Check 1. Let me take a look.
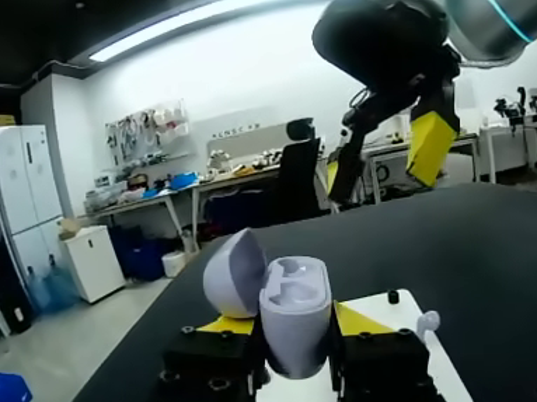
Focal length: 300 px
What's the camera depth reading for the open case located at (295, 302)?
0.3 ft
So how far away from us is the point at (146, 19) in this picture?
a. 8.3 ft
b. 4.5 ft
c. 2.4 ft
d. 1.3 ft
a
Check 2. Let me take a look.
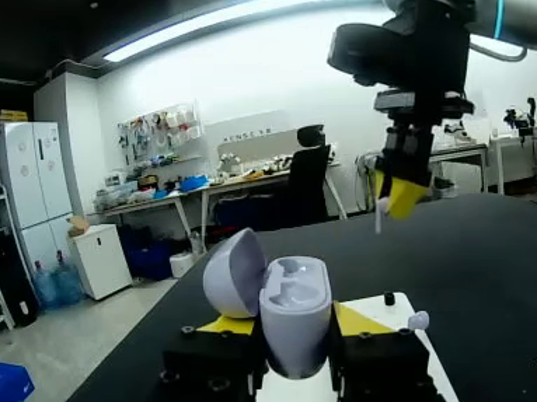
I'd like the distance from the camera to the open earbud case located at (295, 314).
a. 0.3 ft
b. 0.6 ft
a
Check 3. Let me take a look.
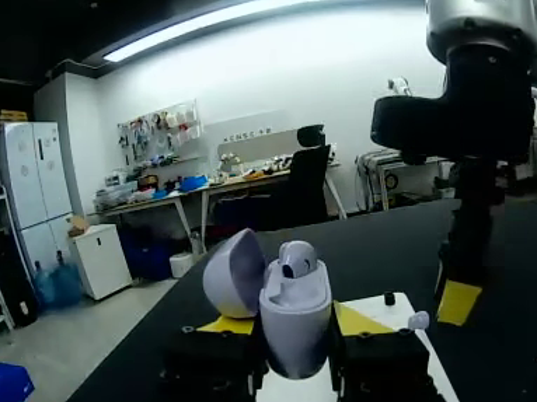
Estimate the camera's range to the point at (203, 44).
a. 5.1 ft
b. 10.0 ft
b
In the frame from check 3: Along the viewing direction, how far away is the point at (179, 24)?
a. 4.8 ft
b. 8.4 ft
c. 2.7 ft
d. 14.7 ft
b
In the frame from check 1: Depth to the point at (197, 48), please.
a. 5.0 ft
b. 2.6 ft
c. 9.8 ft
c
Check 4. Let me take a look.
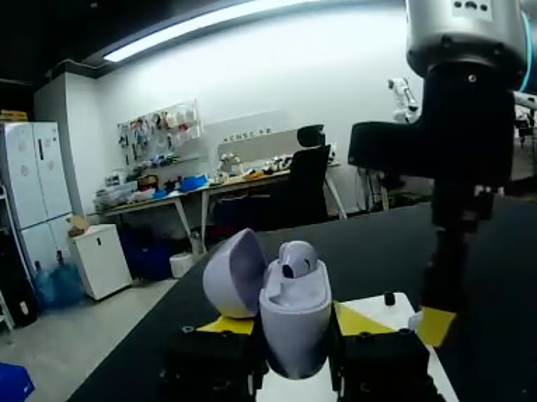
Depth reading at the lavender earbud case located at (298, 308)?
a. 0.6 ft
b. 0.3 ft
b
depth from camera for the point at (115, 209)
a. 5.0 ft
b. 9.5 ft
b
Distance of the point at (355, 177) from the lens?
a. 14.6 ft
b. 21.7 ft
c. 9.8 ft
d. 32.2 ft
c
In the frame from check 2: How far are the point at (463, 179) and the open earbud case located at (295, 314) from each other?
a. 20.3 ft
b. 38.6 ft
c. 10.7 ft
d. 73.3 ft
c
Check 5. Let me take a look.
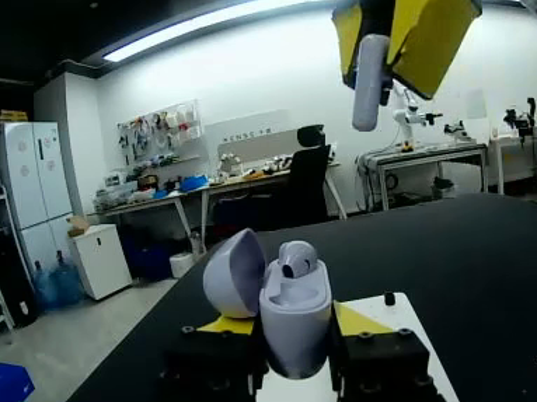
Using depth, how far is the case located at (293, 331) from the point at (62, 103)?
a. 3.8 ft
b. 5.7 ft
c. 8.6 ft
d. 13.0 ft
d
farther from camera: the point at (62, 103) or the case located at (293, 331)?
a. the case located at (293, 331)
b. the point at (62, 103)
b
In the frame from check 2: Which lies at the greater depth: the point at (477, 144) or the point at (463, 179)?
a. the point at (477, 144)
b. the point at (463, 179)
b
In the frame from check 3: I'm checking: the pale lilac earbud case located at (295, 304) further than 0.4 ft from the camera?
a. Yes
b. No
b
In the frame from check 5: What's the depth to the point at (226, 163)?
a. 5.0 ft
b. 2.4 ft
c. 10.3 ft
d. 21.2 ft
c
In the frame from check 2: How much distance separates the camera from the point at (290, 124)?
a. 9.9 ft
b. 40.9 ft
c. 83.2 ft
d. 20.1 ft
a
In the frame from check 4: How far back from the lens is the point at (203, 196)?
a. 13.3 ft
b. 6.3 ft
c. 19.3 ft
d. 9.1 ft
d
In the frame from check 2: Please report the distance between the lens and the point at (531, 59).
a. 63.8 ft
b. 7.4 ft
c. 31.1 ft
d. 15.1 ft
b
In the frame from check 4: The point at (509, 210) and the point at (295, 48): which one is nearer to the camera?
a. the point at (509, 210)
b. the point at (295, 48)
a
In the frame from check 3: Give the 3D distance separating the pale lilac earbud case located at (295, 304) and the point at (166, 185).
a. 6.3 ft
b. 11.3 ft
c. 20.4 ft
b
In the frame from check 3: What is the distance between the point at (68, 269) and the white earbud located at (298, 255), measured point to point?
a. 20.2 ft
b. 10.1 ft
b
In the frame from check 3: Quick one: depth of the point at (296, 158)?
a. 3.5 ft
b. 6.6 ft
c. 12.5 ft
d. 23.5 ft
b
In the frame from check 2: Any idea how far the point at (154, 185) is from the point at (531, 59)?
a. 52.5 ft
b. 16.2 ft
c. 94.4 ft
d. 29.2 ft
b
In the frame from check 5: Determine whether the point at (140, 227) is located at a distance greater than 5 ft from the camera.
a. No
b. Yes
b
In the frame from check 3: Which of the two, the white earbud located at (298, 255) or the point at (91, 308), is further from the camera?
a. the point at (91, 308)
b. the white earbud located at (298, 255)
a
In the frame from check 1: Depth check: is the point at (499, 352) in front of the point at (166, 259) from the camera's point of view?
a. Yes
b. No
a
